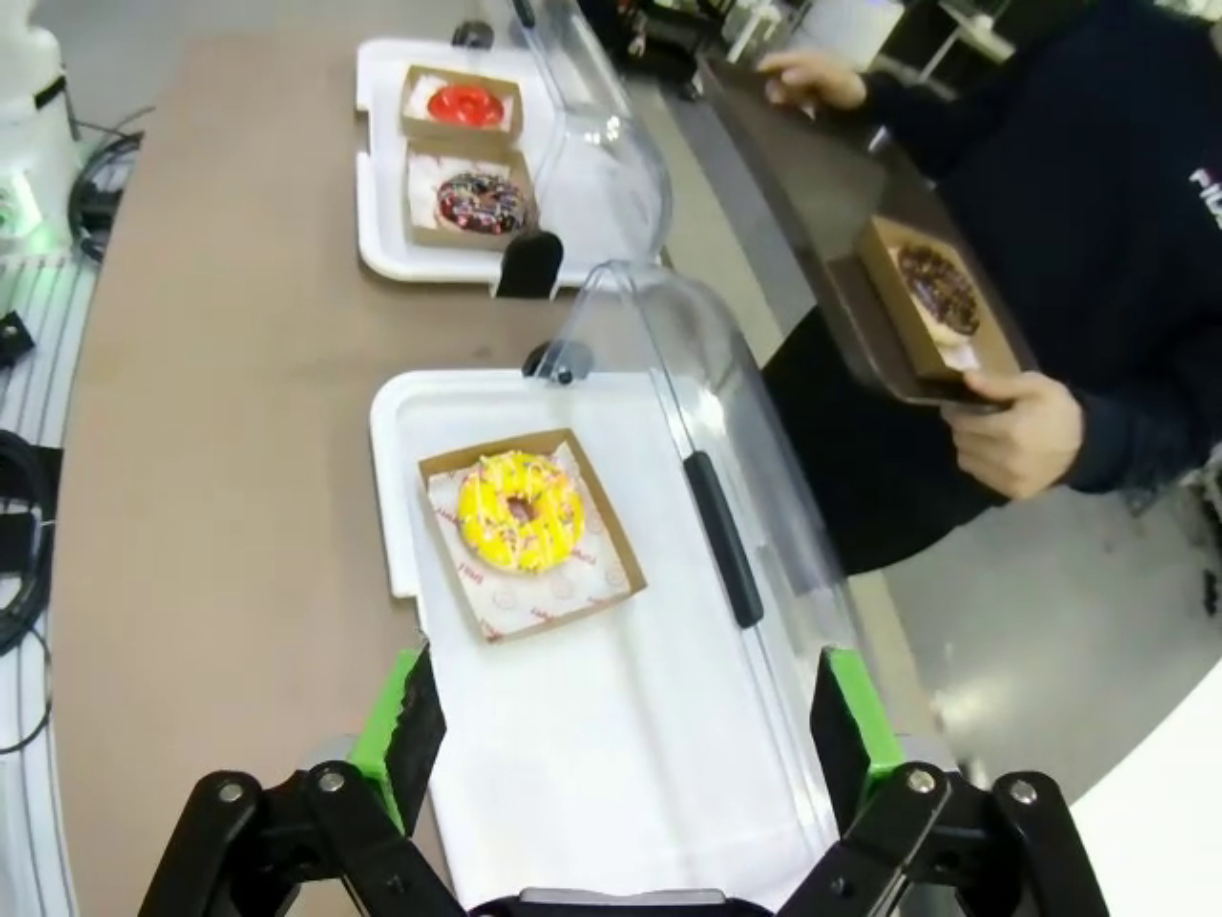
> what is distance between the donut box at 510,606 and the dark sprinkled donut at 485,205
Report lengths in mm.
Around 386 mm, point to point.
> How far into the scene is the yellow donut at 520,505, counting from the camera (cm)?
The camera is 50.9 cm from the yellow donut at 520,505.
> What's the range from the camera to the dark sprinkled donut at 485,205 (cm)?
I'd say 62.7 cm.
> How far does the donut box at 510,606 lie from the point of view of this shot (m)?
The donut box at 510,606 sits about 0.479 m away.
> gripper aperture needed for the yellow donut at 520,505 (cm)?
About 9.1 cm, judging by the image.
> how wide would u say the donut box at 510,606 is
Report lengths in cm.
Approximately 12.9 cm.
